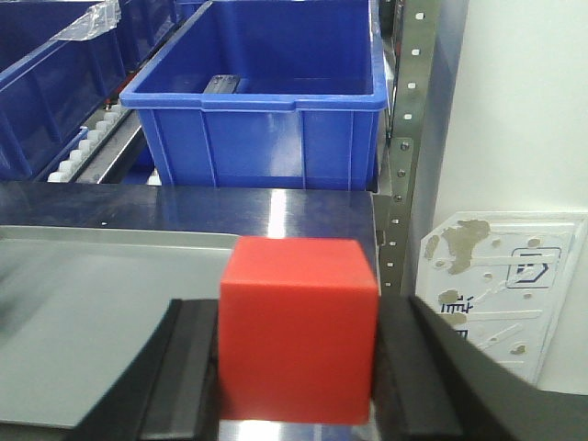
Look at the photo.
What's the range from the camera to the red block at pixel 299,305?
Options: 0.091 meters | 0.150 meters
0.091 meters
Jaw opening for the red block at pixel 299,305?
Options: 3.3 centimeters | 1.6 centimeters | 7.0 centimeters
3.3 centimeters
